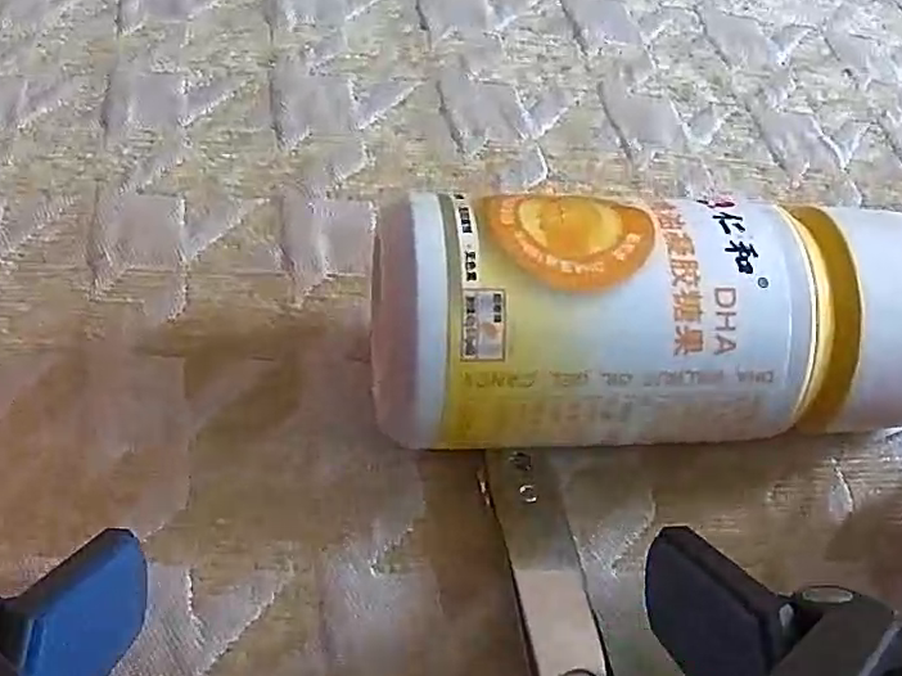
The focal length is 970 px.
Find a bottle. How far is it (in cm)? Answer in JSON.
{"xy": [659, 323], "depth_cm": 15.1}
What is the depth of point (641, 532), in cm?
17.2
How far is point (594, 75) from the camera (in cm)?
25.3
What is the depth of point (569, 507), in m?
0.175
